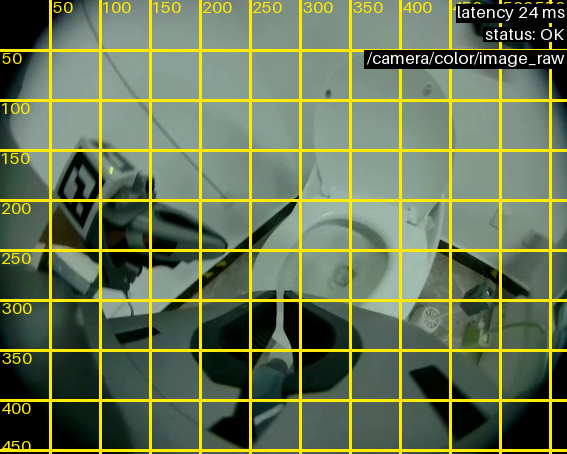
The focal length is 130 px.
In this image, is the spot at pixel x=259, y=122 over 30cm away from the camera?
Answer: yes
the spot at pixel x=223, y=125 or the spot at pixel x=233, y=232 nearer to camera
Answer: the spot at pixel x=223, y=125
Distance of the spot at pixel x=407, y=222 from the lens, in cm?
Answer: 27.1cm
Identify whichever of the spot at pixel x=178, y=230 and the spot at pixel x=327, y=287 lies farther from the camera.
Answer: the spot at pixel x=327, y=287
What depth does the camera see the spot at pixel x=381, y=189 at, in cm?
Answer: 32.3cm
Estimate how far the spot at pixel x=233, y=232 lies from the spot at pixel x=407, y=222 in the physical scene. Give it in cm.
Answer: 91.1cm
